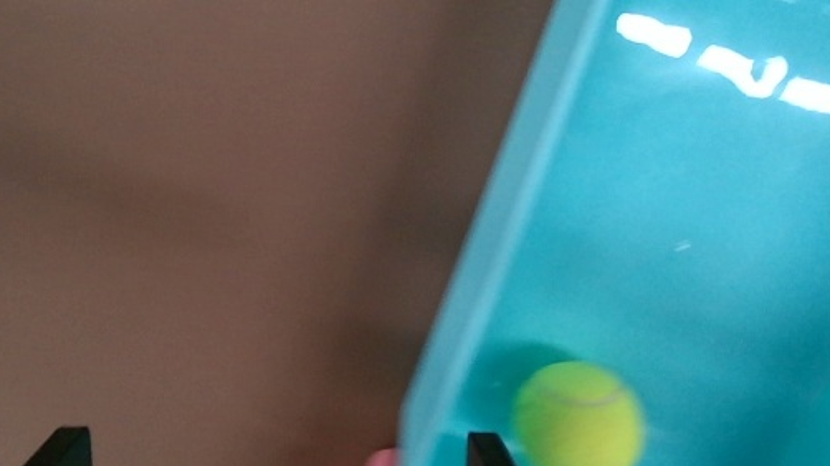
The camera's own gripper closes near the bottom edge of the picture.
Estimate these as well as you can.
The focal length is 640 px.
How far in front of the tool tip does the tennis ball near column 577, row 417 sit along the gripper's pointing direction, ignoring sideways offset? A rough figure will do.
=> 15 centimetres.
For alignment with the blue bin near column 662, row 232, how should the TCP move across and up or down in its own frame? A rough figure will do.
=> Right: 19 centimetres and up: 3 centimetres.
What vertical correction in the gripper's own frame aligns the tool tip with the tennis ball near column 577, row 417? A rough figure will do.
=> Down: 6 centimetres.
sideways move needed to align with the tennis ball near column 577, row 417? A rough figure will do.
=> Right: 14 centimetres.
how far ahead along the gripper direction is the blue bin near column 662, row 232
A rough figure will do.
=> 18 centimetres.
